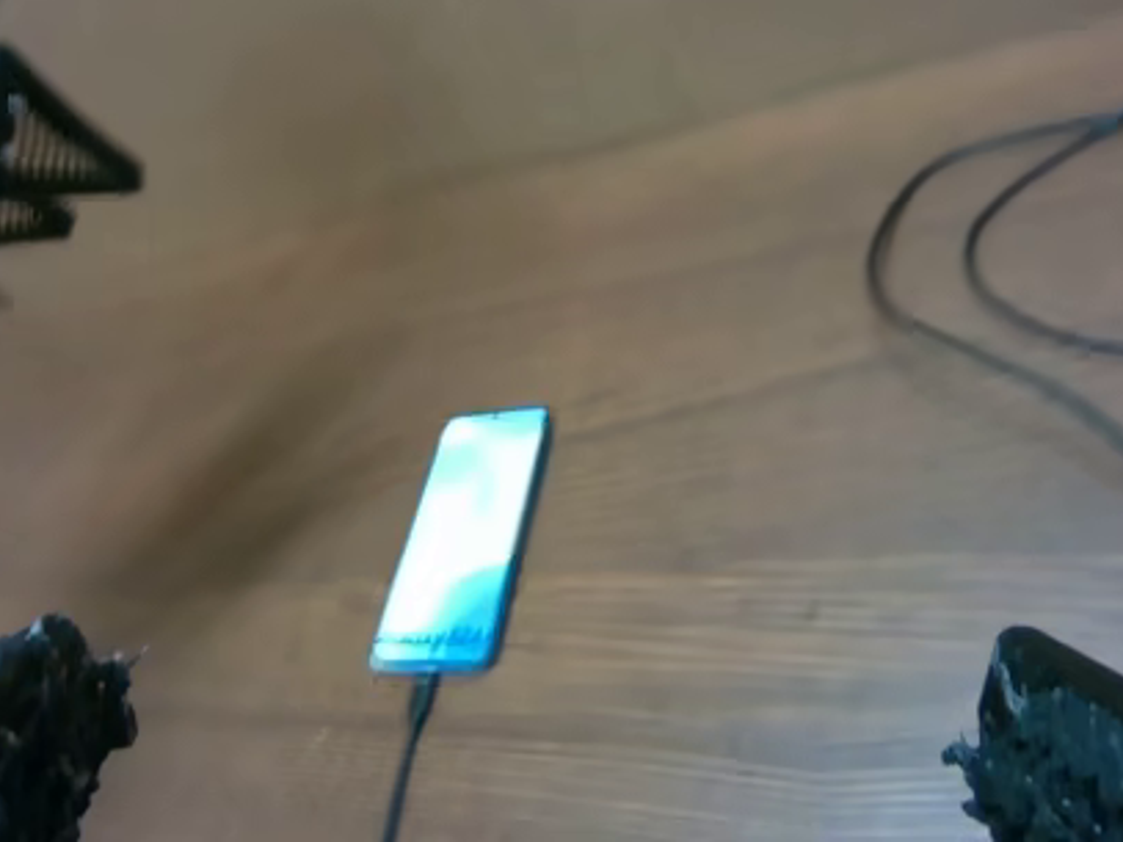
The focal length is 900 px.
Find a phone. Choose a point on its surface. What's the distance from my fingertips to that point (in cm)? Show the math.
Where the fingertips would meet: pixel (550, 670), depth ≈ 9.5 cm
Phone: pixel (440, 633), depth ≈ 46.7 cm
Ahead = object depth − fingertip depth = 46.7 − 9.5 = 37.2 cm
Right of the fingertips ≈ -5.8 cm
Down from the fingertips ≈ 11.8 cm
Distance = √(ahead² + right² + down²) = √(37.2² + (-5.8)² + 11.8²) = 39.5 cm
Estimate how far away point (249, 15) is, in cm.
68.4
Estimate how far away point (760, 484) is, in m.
0.451
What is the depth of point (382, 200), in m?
0.801
